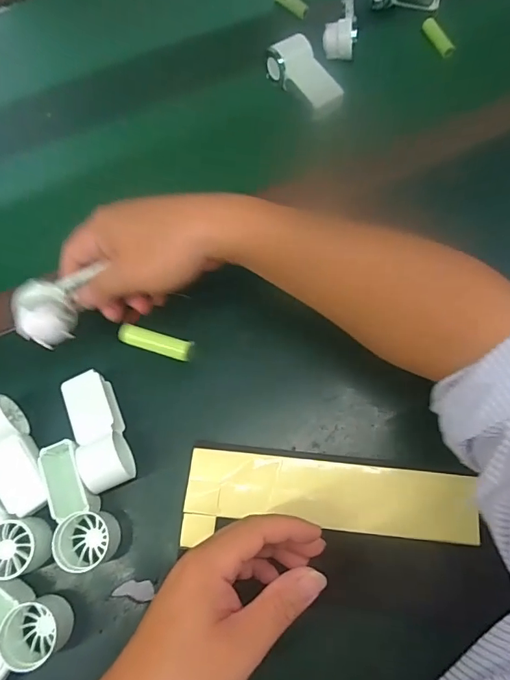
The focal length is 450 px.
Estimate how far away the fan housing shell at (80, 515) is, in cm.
34.6
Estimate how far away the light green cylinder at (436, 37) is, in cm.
50.6
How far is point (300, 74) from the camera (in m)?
0.466
